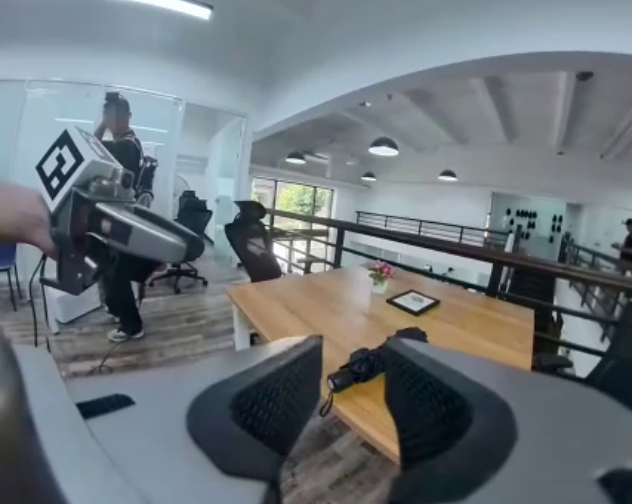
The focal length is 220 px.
Prompt: Depth of the point at <375, 64> minus depth of the point at <459, 253>? [feet] Roughly is fine.
Response: about 1 foot

Prompt: Answer this for the image: the point at <446, 102> closer to the camera than the point at <271, 116>?
Response: no

Prompt: Need the farther of the point at <354, 238> and the point at <530, 127> from the camera.
Response: the point at <354, 238>

Prompt: Looking at this photo, what's the depth of the point at <187, 281>? [feet] Roughly is fine.
Response: about 9 feet

Prompt: I'm wondering how far the point at <375, 64> is from the point at <354, 238>. [feet] Roughly is fine.
Response: about 20 feet

Prompt: dist the point at <271, 116> to the point at <459, 253>? [feet] Roughly is fine.
Response: about 9 feet

